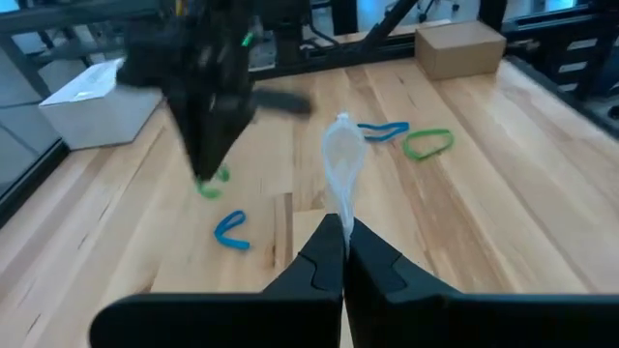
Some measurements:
point (x=375, y=282) vs point (x=465, y=276) nearer camera:
Point (x=375, y=282)
measured depth of point (x=358, y=331):
7.6cm
point (x=461, y=195) ↔ point (x=358, y=331) distance:
27.8cm
